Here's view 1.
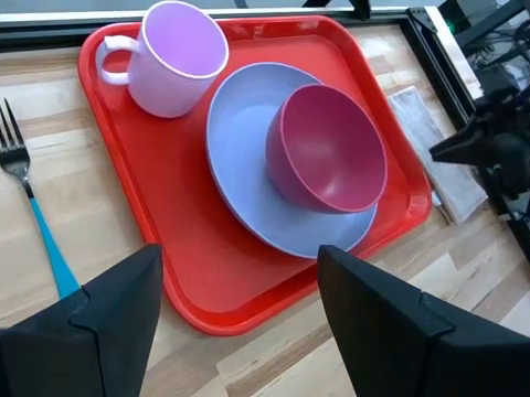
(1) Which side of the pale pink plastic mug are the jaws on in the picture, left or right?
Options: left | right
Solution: right
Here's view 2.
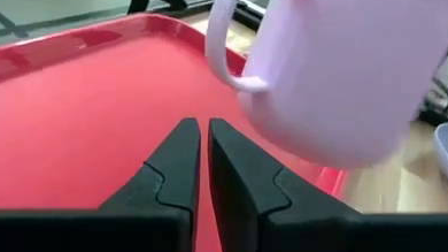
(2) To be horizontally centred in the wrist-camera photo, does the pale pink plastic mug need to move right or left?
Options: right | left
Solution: left
